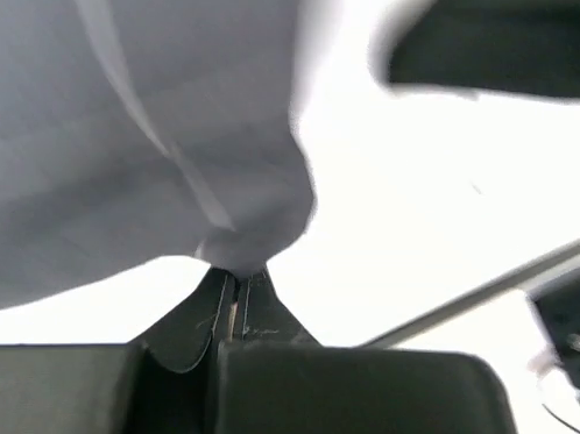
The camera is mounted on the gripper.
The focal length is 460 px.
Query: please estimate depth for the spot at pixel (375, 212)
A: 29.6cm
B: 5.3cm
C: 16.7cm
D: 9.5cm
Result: A
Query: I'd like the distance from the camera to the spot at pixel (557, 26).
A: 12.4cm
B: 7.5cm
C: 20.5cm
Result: A
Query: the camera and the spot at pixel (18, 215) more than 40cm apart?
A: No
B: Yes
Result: A
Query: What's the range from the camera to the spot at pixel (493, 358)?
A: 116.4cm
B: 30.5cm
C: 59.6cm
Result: B
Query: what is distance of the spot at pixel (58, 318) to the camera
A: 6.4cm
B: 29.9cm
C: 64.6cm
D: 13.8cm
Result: B
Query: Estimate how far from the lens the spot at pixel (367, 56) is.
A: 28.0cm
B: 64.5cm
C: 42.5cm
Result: A
